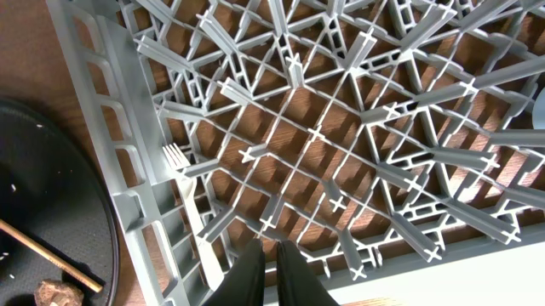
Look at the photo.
- distance from fingertips to the white fork located at (x=183, y=182)? Answer in centimetres.
- Roughly 19.7 cm.
